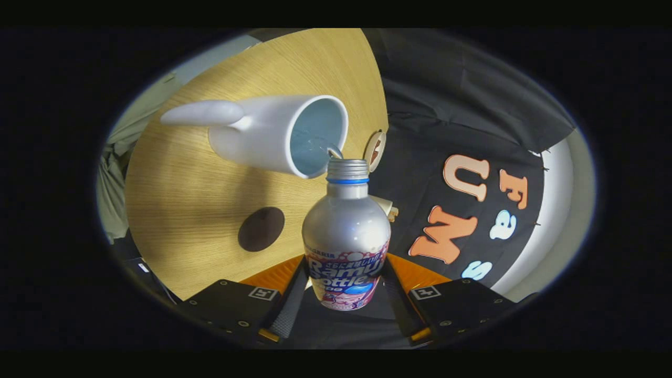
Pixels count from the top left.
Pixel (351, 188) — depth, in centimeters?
11
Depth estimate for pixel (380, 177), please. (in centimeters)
80
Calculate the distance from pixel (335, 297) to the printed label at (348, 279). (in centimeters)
3
